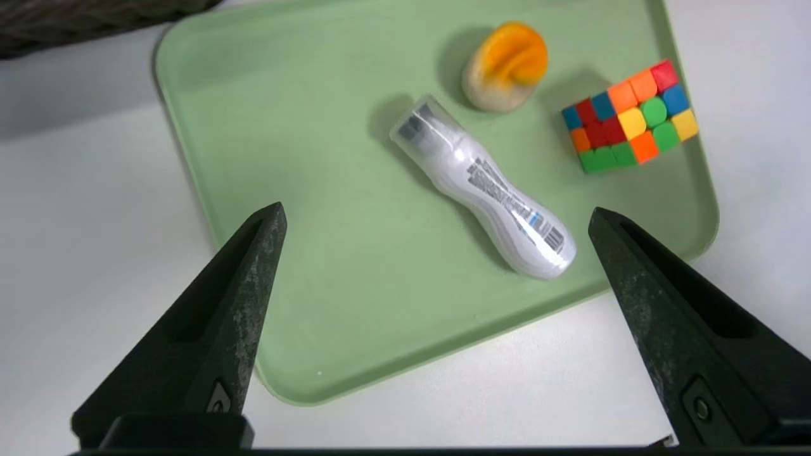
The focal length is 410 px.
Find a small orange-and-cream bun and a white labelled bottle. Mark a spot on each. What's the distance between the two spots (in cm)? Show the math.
Small orange-and-cream bun: pixel (507, 66), depth ≈ 27.0 cm
White labelled bottle: pixel (485, 183), depth ≈ 26.8 cm
Gap in the image plane ≈ 8.0 cm
Depth gap = 27.0 - 26.8 = 0.2 cm
Total distance = √(gap in the image plane² + depth gap²) = √(8.0² + 0.2²) = 8.0 cm
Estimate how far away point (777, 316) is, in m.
0.36
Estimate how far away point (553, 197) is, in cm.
32.0
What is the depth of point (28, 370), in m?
0.25
